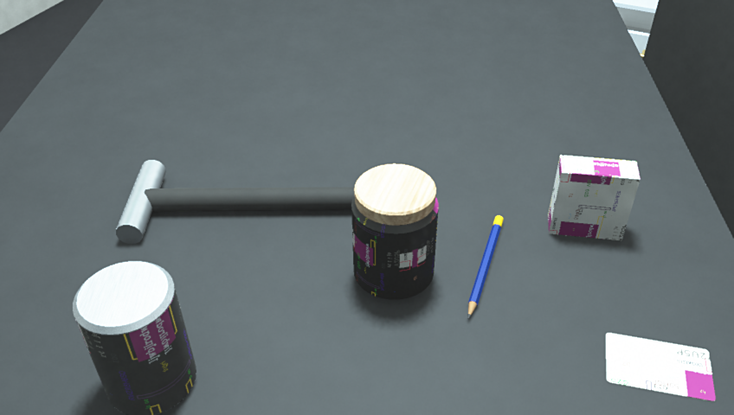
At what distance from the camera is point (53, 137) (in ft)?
2.90

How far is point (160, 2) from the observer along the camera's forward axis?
46.66 inches

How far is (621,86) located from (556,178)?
32.2 centimetres

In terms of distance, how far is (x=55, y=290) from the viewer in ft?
2.25

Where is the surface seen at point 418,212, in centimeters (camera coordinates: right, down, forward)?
(4.4, 0.4, 60.6)

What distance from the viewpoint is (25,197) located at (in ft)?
2.61

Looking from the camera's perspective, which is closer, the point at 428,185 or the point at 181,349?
the point at 181,349

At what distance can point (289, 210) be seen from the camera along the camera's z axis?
0.77 metres

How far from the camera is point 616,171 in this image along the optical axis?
0.69 m

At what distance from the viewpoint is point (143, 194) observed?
75.6cm

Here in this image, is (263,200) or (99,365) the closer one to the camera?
(99,365)

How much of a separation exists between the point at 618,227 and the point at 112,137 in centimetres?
60.2

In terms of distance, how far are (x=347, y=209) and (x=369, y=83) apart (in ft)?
0.90

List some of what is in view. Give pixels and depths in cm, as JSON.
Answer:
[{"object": "pencil", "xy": [485, 264], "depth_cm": 69.4}, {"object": "box", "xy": [592, 197], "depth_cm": 70.0}]

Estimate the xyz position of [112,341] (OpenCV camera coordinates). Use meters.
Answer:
(-0.183, 0.097, 0.512)

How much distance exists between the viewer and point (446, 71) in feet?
3.28

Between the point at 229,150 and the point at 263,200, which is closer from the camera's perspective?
the point at 263,200

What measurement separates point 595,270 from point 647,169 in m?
0.19
